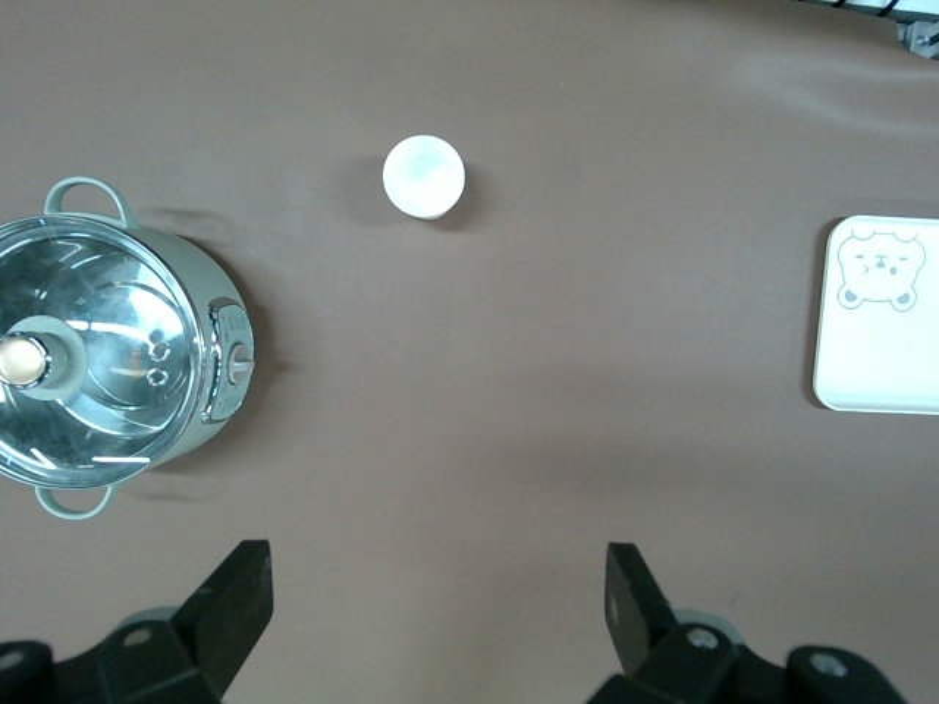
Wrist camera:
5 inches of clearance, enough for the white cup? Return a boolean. true
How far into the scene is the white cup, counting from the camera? 21.5 inches
